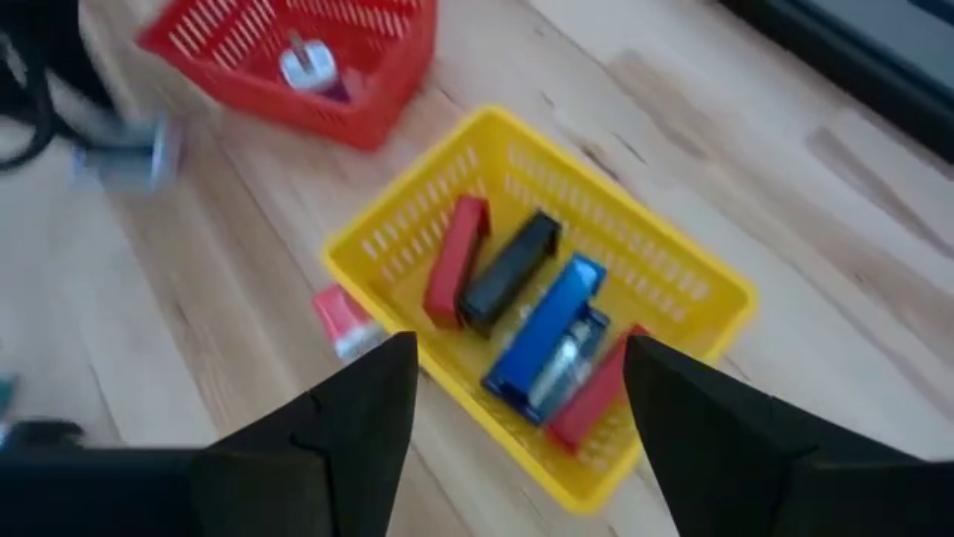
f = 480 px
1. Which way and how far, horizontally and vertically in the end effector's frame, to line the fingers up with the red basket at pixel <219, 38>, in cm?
Shift 18.3 centimeters to the left and 8.9 centimeters up.
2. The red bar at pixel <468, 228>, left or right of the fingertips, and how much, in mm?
Estimate: 15 millimeters to the left.
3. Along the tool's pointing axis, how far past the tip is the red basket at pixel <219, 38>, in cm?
Looks like 25.7 centimeters.
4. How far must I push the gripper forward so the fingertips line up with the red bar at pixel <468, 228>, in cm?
Approx. 13.4 centimeters.
